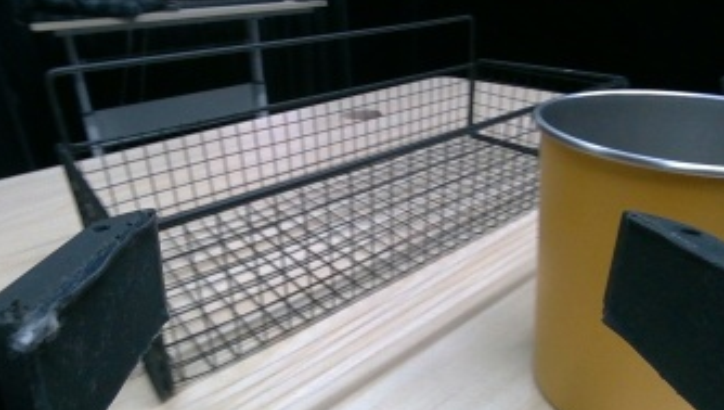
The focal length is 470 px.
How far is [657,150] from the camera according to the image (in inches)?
7.44

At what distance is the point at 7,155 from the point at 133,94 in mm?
728

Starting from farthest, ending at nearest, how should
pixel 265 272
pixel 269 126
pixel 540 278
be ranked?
pixel 269 126 > pixel 265 272 > pixel 540 278

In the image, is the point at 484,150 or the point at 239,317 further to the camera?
the point at 484,150

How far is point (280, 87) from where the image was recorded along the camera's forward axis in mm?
2544

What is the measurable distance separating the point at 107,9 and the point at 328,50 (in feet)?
4.689

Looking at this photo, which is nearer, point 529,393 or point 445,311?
point 529,393

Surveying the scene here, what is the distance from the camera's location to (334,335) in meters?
0.232

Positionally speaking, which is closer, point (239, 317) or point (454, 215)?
point (239, 317)

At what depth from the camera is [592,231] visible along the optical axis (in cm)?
14.2

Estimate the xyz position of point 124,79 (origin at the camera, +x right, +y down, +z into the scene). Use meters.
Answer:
(-1.000, -0.529, 1.921)

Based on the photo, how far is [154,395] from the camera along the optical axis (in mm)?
199

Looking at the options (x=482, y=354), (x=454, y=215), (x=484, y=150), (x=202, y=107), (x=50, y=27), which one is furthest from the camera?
(x=202, y=107)

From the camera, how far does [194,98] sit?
6.799 ft

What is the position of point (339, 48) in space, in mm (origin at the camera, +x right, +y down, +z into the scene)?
(-132, -886, 2647)

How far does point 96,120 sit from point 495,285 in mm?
1998

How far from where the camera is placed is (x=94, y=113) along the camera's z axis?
5.915 feet

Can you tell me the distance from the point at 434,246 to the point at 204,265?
14.4 cm

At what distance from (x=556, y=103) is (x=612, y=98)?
1.14 inches

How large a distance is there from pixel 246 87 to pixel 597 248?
2.223 meters

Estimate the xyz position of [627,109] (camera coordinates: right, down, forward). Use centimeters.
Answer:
(10.5, -3.8, 18.9)

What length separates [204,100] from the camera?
82.59 inches

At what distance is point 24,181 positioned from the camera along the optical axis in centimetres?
42.9
